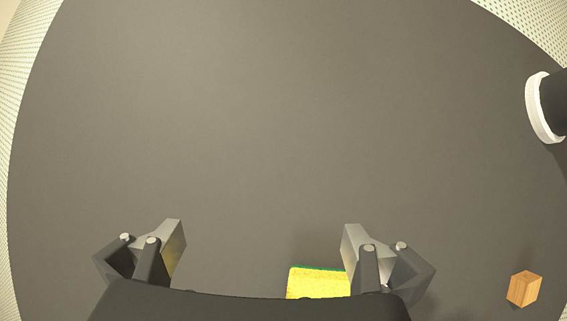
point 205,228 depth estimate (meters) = 0.204
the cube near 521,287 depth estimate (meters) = 0.148
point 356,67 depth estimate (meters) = 0.200
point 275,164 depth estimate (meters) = 0.202
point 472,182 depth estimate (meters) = 0.184
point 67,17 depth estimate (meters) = 0.250
